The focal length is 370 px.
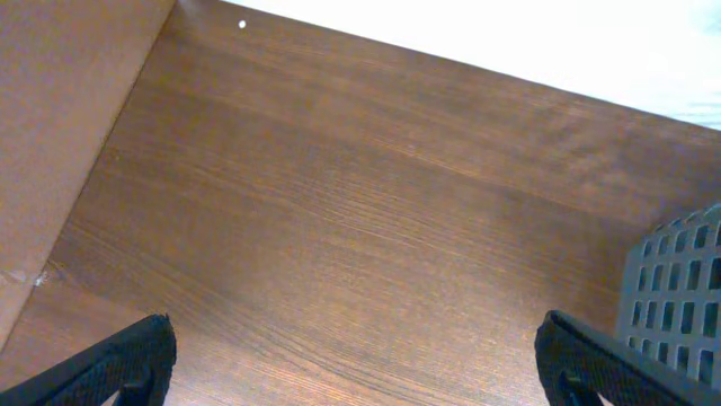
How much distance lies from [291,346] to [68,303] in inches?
10.81

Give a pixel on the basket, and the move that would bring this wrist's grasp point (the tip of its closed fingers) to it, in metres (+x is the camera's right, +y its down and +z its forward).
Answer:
[676,283], offset (0.274, 0.035, 0.219)

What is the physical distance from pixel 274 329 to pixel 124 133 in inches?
12.74

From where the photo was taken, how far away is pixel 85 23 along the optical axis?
40.3cm

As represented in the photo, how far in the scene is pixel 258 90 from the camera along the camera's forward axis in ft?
1.586

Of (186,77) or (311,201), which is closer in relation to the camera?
(311,201)

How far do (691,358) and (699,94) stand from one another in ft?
1.012

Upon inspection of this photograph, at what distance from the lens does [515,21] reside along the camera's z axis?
39.4 cm

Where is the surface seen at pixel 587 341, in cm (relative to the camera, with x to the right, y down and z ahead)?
(4.9, 2.9, 7.8)

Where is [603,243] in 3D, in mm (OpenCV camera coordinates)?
(281, 45, 422)

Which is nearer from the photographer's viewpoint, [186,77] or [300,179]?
[300,179]

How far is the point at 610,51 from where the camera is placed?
0.390 metres

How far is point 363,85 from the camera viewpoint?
480 mm

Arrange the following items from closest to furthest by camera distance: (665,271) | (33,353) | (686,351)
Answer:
(686,351) → (665,271) → (33,353)

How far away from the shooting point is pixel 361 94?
1.564 feet

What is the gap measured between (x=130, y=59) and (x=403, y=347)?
19.73 inches

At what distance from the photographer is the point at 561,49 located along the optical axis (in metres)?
0.409

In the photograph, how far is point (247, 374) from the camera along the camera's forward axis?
40.6 centimetres
